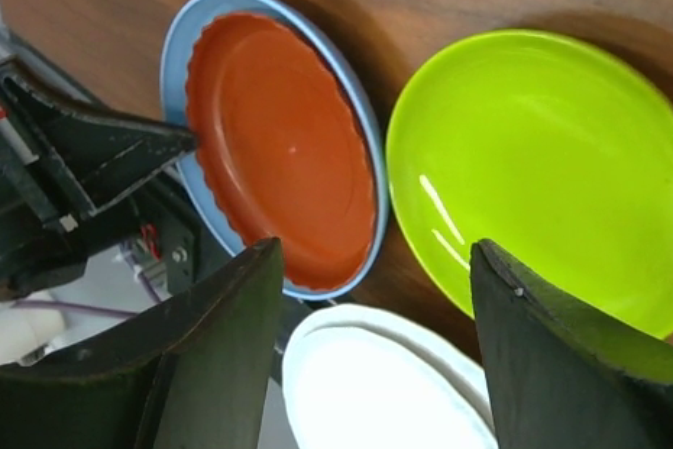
**Would the centre of the photo get closer to the green plate near <530, 144> if the green plate near <530, 144> were nudged slightly rightward?**
no

**A hand reaching in from which edge of the photo is less likely to knock the green plate near <530, 144>, left or right?**
left

